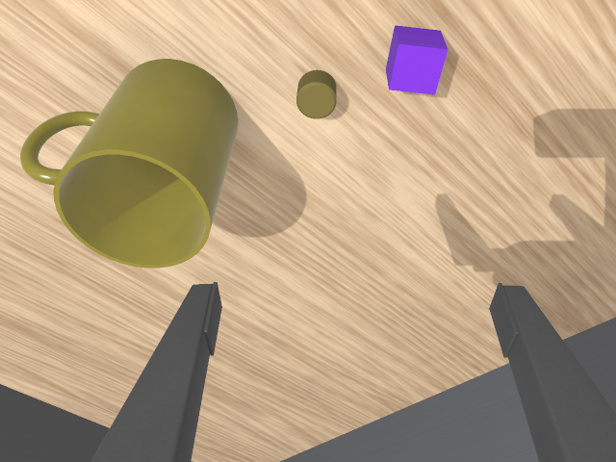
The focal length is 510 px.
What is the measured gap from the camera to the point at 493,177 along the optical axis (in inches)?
16.12

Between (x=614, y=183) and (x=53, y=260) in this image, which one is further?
(x=53, y=260)

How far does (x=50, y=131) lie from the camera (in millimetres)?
336

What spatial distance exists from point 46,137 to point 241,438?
545 millimetres

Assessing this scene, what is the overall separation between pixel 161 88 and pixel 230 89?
0.059 m

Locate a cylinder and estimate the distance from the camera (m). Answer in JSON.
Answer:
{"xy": [317, 94], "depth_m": 0.344}

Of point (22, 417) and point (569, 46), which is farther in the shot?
point (22, 417)

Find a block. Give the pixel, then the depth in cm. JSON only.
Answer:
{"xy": [416, 60], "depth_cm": 31.6}

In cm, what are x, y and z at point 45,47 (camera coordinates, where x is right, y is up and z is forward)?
(-18.1, 12.7, 35.2)

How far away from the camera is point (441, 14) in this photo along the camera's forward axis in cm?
32.6

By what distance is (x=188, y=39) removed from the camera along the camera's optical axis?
344mm

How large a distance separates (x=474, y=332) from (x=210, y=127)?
0.370m

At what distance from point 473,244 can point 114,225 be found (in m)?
0.304

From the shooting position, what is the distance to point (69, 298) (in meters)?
0.537

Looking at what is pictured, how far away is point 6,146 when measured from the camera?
41.0cm

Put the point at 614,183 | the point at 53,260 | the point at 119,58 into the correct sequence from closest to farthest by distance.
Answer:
the point at 119,58 < the point at 614,183 < the point at 53,260

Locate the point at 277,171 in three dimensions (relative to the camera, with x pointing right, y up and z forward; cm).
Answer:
(-2.5, 4.8, 41.5)

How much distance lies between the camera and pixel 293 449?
0.751 metres

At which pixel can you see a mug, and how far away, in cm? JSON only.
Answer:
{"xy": [134, 191], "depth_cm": 37.1}

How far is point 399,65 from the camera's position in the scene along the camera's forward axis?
0.319 m
